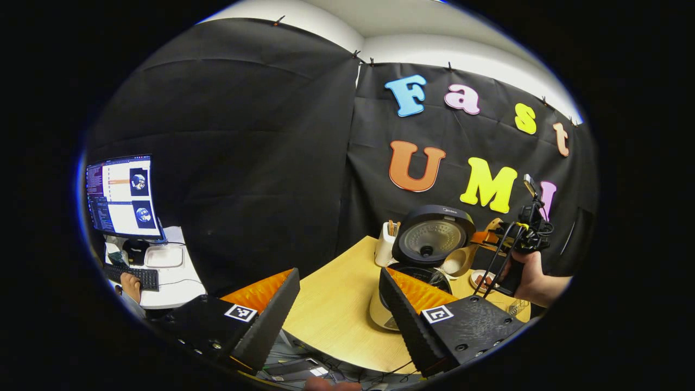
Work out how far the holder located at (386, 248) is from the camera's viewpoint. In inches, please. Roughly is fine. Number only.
26
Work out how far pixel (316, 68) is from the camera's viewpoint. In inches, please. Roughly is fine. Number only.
27
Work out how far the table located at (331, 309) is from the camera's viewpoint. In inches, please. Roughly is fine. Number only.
16
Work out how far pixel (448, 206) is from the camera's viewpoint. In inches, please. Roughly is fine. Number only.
33
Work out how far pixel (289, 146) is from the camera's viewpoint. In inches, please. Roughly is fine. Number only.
30
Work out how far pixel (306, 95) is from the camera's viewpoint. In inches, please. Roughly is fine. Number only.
28
